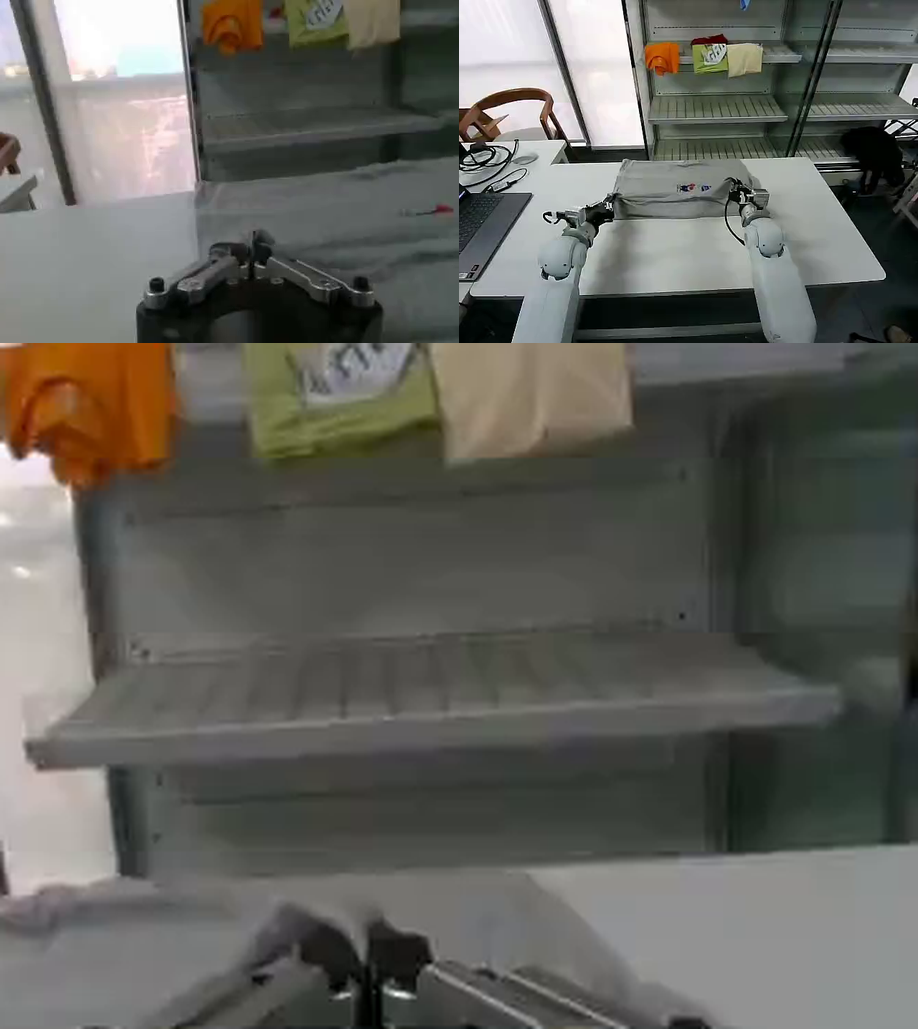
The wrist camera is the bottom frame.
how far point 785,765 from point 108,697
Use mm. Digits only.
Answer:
897
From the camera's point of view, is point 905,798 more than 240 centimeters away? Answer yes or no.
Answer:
No.
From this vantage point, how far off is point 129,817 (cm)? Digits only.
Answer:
135.4
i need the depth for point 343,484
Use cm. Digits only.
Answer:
131.1
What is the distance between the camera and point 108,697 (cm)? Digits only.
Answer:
114.2
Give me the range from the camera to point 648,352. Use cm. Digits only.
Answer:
96.3
